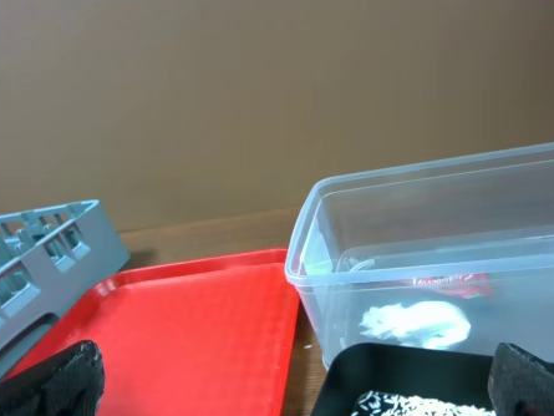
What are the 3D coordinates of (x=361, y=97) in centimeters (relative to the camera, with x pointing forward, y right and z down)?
(55.7, 11.8, -15.3)

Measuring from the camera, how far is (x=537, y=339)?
255 millimetres

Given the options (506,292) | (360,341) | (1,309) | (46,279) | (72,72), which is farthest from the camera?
(72,72)

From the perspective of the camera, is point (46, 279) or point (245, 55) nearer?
point (46, 279)

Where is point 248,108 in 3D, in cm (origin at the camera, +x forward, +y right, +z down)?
(60.0, -4.1, -14.5)

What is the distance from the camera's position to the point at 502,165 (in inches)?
14.79

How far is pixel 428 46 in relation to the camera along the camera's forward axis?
1.673ft

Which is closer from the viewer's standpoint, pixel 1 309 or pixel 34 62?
pixel 1 309

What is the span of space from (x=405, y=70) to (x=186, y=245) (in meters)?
0.403

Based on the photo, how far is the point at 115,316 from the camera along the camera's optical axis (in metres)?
0.486

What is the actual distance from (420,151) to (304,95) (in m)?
0.184

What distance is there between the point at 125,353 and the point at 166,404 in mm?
102

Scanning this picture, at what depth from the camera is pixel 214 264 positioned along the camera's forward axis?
523 millimetres

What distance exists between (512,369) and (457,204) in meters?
0.351

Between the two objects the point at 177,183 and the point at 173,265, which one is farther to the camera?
the point at 177,183

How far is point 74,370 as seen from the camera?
0.084m

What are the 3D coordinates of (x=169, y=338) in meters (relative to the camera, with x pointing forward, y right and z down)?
(0.422, -0.110, 0.135)

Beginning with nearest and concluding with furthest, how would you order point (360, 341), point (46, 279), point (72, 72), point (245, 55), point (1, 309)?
point (360, 341)
point (1, 309)
point (46, 279)
point (245, 55)
point (72, 72)

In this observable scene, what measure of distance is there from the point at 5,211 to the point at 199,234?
426 mm

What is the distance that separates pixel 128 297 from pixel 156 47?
1.149 ft

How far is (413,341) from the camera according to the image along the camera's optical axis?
283 millimetres

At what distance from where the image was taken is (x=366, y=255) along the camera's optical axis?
447mm

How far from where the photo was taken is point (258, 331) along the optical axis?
392mm
